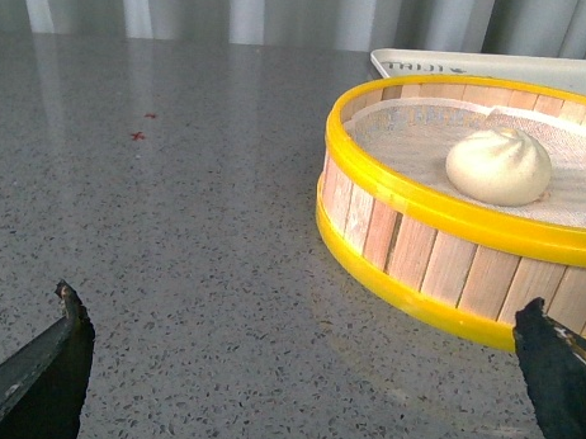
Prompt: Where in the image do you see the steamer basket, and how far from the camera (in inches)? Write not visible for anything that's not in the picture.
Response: (x=457, y=251), 9.0 in

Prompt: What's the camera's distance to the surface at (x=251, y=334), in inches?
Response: 9.2 in

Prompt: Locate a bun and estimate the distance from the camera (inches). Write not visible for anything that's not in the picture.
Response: (x=500, y=166), 11.5 in

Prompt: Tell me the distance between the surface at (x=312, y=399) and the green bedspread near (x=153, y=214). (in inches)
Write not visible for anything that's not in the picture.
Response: not visible

